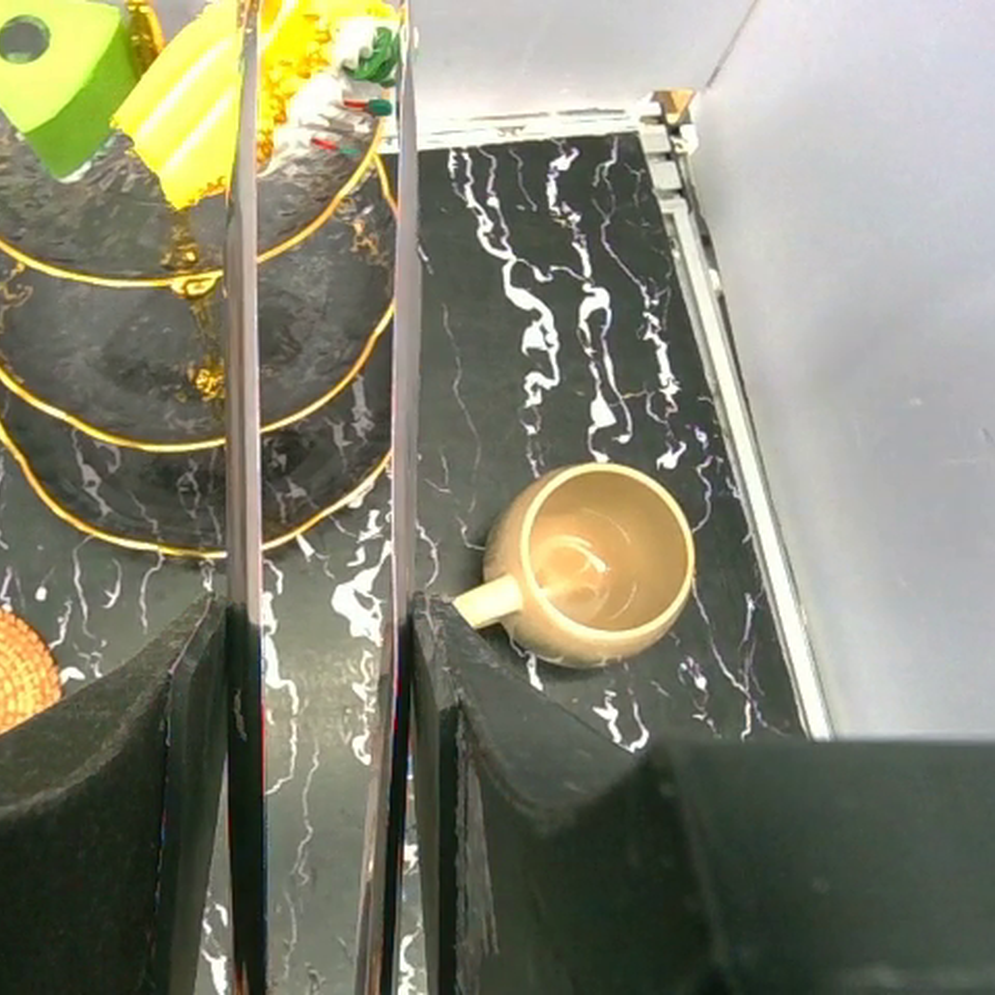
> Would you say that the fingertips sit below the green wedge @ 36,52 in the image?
yes
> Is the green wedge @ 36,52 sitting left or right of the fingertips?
left
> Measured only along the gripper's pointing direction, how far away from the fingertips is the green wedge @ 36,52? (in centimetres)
about 20.0 centimetres
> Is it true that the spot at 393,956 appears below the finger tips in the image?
yes
